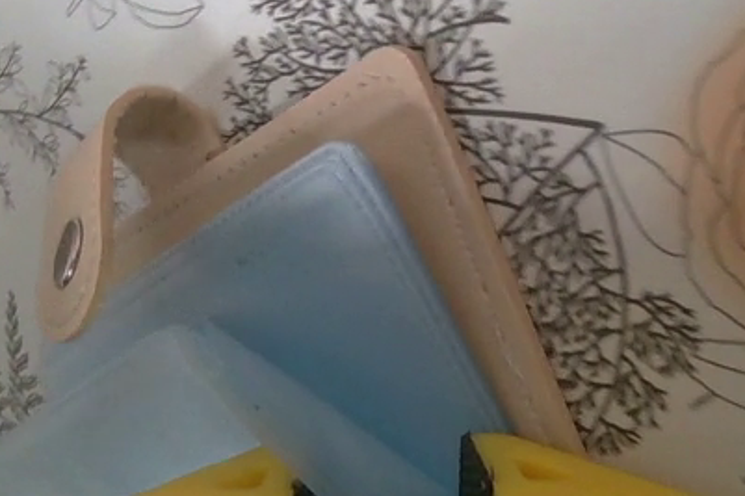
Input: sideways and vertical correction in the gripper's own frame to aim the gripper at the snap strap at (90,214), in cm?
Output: 4.4 cm to the left and 2.4 cm up
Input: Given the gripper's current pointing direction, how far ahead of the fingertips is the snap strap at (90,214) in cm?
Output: 2.6 cm
